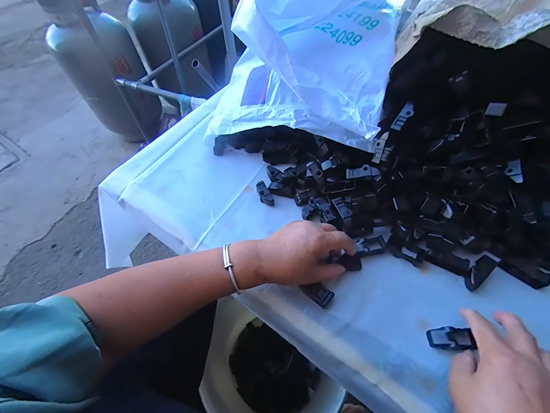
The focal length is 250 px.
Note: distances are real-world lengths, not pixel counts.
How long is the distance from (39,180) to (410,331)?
153.8 centimetres

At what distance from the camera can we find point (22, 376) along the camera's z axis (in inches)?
6.97

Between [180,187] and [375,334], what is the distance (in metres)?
0.372

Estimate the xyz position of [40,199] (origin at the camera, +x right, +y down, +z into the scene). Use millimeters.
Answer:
(-1057, -31, 1130)

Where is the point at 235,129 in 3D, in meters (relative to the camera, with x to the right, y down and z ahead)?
(-0.069, -0.135, 0.437)

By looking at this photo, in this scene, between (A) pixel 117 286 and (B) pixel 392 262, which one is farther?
(B) pixel 392 262

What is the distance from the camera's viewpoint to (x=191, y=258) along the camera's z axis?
290mm

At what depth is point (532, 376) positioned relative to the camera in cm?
20.5

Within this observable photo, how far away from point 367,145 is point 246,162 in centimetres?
21.4

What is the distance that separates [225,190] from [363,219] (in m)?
0.232

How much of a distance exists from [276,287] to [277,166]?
22.0 cm

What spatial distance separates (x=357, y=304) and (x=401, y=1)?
51.0 cm

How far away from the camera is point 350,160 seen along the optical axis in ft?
1.294

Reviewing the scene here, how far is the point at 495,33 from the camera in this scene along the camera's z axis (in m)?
0.286

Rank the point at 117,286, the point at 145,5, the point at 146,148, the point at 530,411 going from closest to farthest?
the point at 530,411, the point at 117,286, the point at 146,148, the point at 145,5

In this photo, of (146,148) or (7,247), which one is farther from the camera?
(7,247)

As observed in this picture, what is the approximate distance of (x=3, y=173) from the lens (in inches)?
47.68

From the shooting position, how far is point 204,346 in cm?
44.6

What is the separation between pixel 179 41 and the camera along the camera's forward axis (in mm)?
1101

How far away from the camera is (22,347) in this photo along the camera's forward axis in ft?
0.618

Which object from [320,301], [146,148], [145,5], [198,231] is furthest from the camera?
[145,5]

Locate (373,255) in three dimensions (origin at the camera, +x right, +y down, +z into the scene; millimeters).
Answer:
(140, 70, 356)

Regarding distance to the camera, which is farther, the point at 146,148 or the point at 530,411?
the point at 146,148
